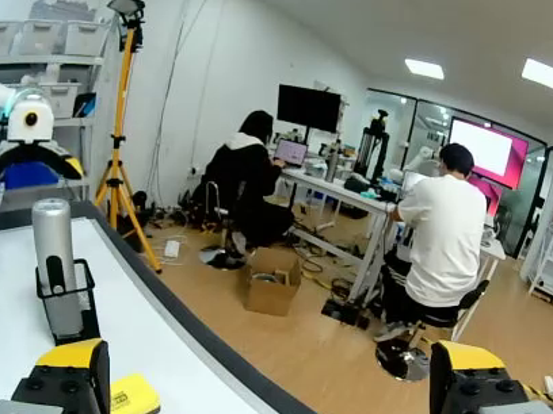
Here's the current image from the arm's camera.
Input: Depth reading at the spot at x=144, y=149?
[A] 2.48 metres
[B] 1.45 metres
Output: A
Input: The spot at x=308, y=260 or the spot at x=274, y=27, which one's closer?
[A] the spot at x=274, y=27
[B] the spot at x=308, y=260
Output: B
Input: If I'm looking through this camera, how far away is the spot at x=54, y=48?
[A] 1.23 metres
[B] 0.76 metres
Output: A
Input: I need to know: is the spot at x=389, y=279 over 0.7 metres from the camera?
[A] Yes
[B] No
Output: A
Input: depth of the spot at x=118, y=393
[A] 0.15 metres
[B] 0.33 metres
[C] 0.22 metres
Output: C
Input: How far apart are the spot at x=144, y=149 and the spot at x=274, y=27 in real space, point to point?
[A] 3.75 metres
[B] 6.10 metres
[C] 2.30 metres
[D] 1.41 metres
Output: C
